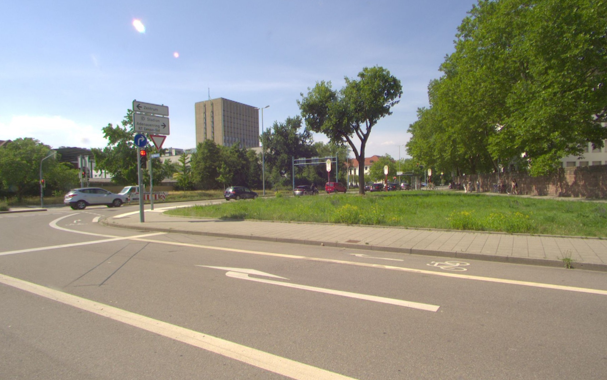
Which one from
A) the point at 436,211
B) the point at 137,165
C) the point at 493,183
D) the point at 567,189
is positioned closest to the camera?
the point at 436,211

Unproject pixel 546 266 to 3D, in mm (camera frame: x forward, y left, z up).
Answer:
(6972, -4830, -1456)

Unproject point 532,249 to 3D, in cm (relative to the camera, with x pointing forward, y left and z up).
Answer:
(798, -521, -131)

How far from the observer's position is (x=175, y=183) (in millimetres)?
76394

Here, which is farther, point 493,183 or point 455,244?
point 493,183

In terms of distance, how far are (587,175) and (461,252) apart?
25799 millimetres

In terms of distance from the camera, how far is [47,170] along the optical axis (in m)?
42.5

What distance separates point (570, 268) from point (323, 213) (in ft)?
31.9

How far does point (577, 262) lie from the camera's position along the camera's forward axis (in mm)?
6803

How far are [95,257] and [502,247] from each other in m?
9.64

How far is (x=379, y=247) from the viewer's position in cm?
881

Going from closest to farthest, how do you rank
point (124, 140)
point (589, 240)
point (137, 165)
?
point (589, 240), point (137, 165), point (124, 140)

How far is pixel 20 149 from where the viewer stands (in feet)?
140

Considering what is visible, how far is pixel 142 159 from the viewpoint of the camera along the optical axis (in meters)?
56.0

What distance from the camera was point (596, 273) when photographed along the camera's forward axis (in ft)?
21.3

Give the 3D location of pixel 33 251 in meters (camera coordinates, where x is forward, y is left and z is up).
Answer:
(8.98, 7.01, -1.54)

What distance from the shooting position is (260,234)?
1114 cm

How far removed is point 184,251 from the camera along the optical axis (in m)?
8.99

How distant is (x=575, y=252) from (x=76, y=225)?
1826cm

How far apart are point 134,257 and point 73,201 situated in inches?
925

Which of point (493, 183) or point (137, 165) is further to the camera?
point (137, 165)

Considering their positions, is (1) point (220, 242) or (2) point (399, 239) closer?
(2) point (399, 239)

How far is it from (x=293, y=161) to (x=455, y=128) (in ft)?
143
